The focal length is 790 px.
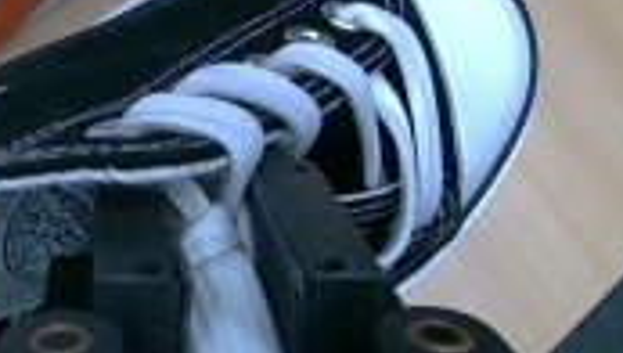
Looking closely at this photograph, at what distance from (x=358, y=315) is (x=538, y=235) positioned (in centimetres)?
34.2

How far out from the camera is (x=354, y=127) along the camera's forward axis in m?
0.164

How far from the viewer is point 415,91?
17.3 centimetres

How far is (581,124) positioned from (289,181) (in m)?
0.341

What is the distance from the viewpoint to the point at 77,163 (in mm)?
98

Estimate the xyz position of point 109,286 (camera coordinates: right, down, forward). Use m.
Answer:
(-0.021, 0.011, 0.078)

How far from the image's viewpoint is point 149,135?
109 millimetres

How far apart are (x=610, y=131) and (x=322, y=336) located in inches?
14.97

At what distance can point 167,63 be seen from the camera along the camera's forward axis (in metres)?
0.138

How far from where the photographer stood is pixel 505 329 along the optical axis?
1.305 ft

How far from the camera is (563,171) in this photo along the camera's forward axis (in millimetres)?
418

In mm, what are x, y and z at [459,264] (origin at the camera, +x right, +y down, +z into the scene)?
(66, 41, 390)

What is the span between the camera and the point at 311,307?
0.081m

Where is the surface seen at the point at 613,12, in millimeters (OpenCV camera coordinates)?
(150, -84, 439)

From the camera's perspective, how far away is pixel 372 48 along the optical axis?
169 millimetres

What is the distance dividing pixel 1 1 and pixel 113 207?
0.186 meters
